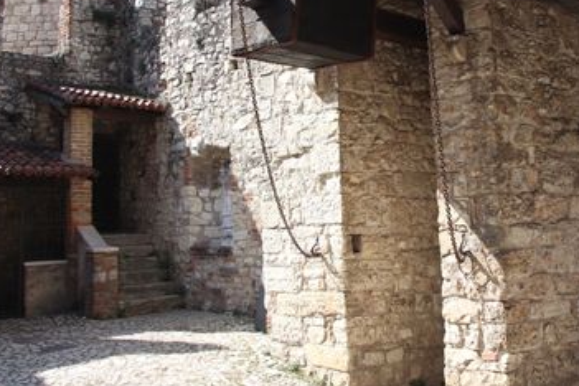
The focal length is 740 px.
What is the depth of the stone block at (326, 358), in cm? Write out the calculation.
Edge pixels: (304, 355), (349, 358)
Real size ≈ 34.3 cm
Size in pixels = sqrt((349 - 304)^2 + (358 - 355)^2) = 45 px
Distance from the camera = focal length * real size / size in pixels = 740 * 34.3 / 45 = 564.0 cm
